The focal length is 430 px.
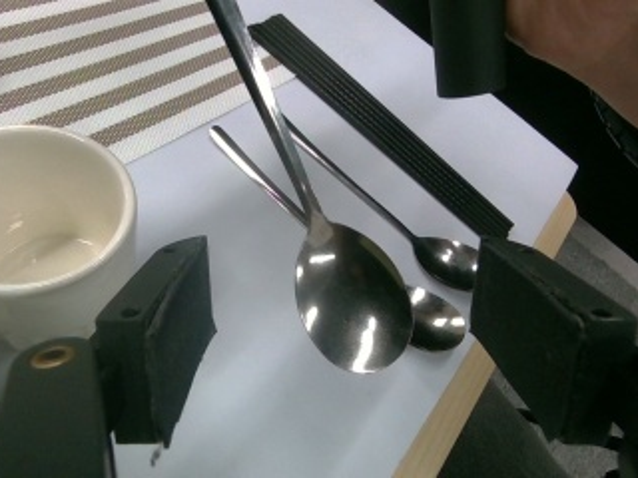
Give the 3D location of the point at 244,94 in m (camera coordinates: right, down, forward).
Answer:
(-0.050, -0.096, 0.285)

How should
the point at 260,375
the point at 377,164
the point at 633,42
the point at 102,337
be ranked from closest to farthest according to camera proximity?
the point at 102,337 < the point at 633,42 < the point at 260,375 < the point at 377,164

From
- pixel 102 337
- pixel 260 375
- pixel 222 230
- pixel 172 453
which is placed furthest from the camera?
pixel 222 230

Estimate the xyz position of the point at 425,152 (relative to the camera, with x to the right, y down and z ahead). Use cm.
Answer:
(7.8, -6.4, 32.0)

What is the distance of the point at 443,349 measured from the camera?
222 millimetres

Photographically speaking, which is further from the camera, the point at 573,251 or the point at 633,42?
the point at 573,251

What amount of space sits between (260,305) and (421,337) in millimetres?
84

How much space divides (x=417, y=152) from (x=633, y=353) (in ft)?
0.856

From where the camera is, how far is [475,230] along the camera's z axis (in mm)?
299

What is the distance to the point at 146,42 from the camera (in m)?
0.277

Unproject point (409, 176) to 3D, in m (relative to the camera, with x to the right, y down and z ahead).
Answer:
(0.063, -0.044, 0.305)

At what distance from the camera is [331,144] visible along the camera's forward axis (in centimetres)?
29.2

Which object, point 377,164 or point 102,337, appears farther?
point 377,164

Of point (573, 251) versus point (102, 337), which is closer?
point (102, 337)

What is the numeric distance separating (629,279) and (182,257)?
71.38 inches

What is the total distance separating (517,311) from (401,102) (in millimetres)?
286

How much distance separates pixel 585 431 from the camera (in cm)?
7.4

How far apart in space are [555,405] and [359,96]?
0.926 ft

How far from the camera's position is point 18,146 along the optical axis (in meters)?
0.142

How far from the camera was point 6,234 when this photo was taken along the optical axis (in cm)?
16.7

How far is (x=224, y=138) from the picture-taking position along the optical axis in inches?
10.15

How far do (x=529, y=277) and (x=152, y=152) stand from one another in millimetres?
211

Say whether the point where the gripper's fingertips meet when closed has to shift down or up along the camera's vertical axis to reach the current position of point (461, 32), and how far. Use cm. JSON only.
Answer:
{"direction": "up", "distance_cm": 7.6}

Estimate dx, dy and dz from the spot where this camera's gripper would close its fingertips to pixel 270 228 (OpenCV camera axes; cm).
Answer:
(-3.2, -1.4, 12.8)

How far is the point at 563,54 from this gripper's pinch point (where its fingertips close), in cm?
11.0

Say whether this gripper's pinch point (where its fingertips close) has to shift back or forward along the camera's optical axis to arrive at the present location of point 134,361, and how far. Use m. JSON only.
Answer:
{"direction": "back", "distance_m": 0.047}

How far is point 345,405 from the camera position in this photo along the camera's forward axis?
207 mm
